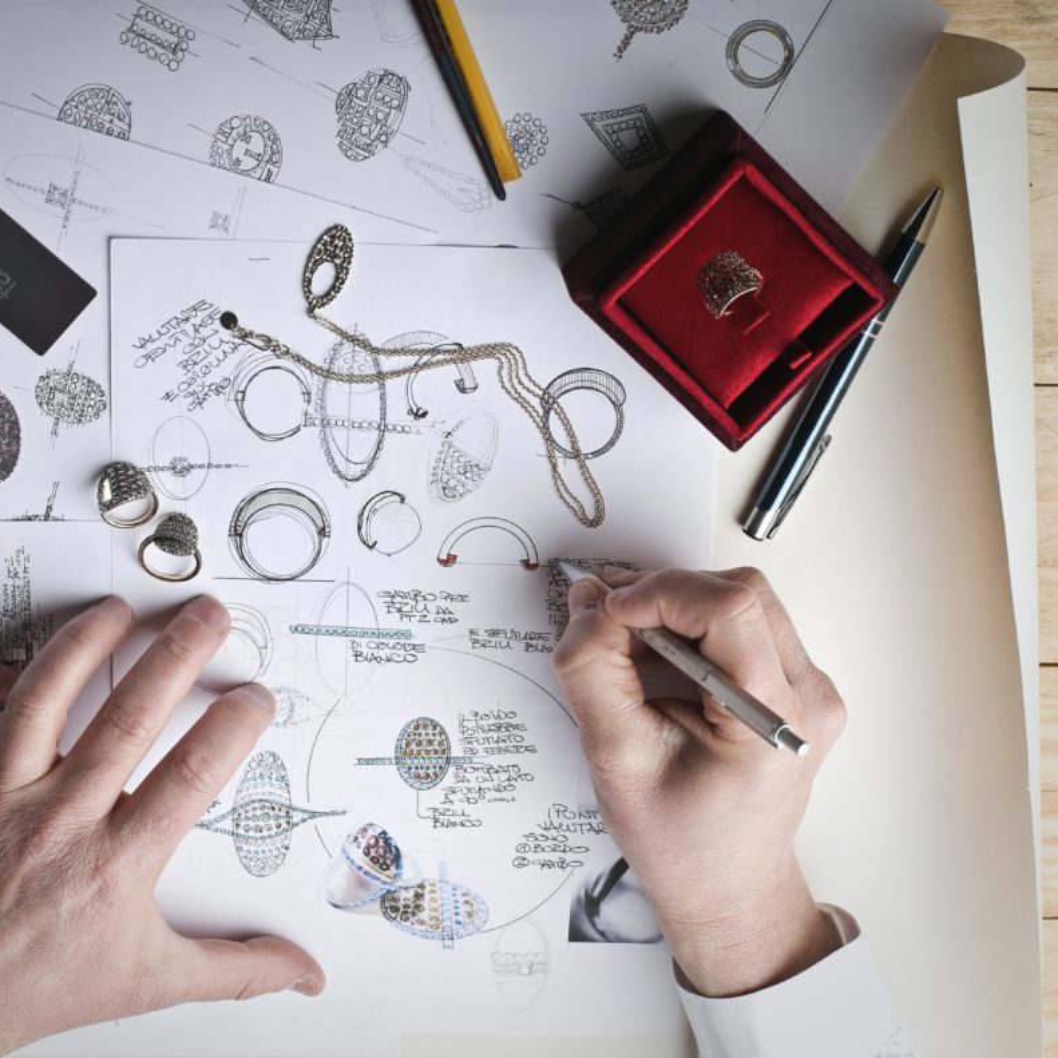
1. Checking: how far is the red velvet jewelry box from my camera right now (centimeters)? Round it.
Approximately 38 centimetres.
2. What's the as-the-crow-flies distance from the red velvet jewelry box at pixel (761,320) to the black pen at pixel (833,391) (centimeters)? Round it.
Looks like 4 centimetres.
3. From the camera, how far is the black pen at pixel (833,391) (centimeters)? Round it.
It's about 40 centimetres away.
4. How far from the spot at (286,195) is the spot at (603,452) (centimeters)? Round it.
About 14 centimetres.
